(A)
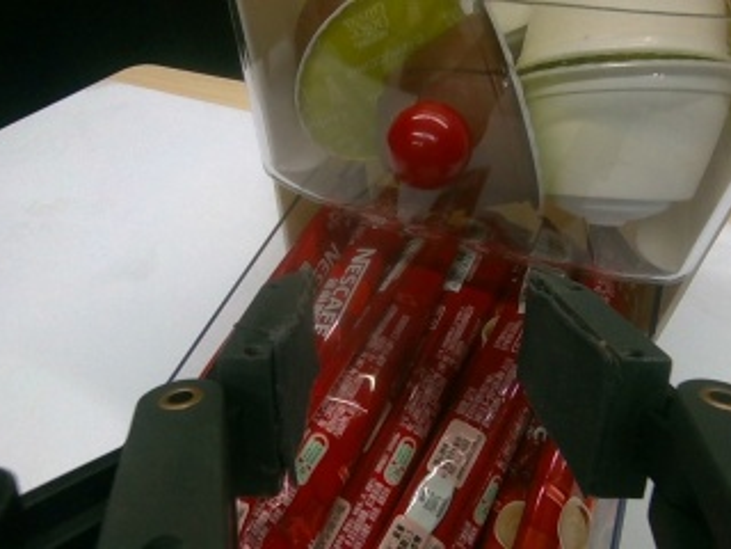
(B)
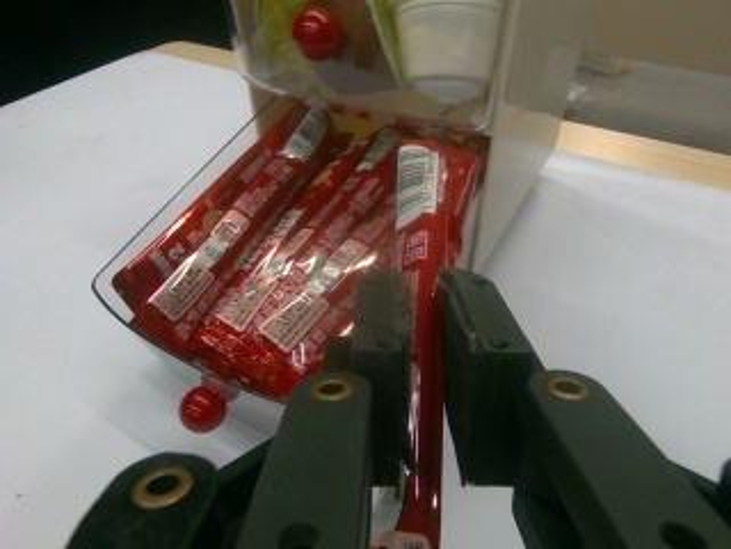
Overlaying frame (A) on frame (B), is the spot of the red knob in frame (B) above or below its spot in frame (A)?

below

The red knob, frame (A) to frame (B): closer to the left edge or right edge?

left edge

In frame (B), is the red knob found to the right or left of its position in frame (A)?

left

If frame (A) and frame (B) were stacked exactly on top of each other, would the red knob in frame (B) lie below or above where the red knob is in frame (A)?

below

